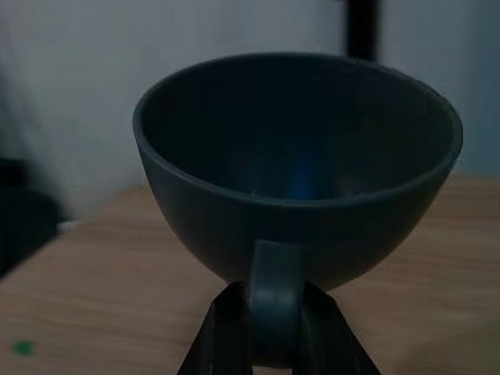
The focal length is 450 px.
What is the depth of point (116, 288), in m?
0.31
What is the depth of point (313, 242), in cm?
10.0
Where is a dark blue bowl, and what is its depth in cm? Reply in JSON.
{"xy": [323, 154], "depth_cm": 17.1}
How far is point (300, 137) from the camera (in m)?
0.17
